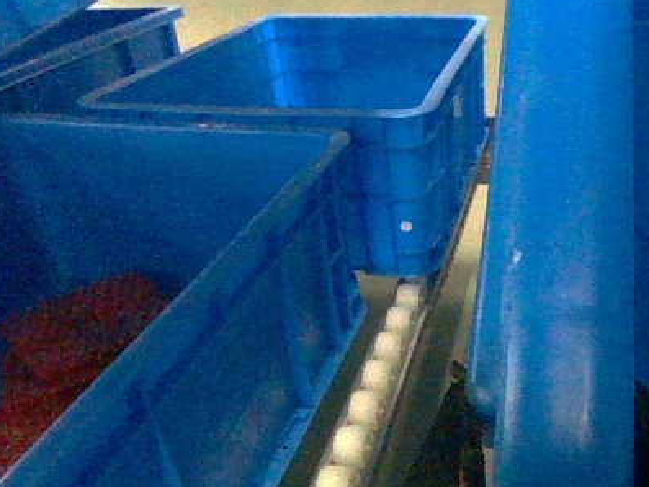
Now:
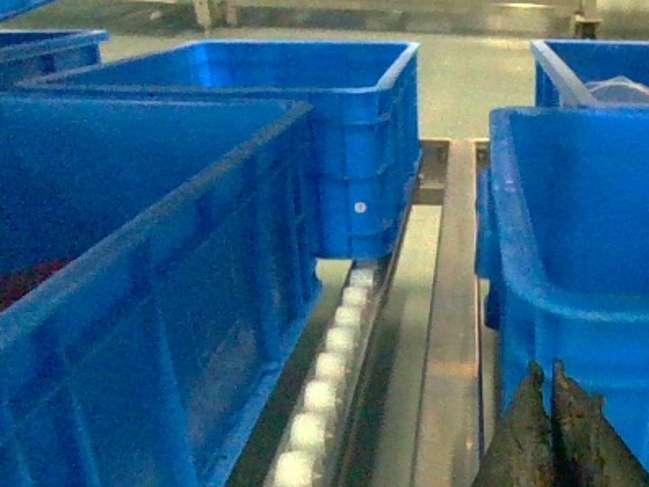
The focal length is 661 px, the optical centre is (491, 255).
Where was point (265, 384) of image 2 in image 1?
[295, 434]
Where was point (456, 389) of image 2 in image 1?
hidden
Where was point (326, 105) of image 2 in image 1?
[368, 129]
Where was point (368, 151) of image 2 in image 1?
[413, 173]
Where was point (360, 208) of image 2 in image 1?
[406, 227]
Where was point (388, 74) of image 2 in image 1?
[438, 83]
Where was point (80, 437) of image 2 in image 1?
out of view
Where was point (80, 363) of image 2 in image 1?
out of view
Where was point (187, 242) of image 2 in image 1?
[193, 346]
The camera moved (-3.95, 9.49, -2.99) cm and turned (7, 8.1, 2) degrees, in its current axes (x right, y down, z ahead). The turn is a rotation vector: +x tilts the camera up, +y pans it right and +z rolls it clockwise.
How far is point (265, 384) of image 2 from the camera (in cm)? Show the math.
In image 1: (295, 434)
Lens distortion: small
With the camera's turn undone = (295, 434) rotated by (-7, -8.1, -2) degrees = (185, 546)
Shift in y = 546 - 384 = 162 px
Pixels from centre = 546 - 255 = 291 px
Depth = (focal length × move down - pixels from centre × move ahead) / shift = (661 × 9.49 - 291 × (-2.99)) / 162 = (6272.89 - (-870.09)) / 162 = 7142.98 / 162 = 44.1 cm
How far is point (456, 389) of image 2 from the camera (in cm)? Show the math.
In image 1: hidden, so can't triangulate
Depth ≈ 51.1 cm
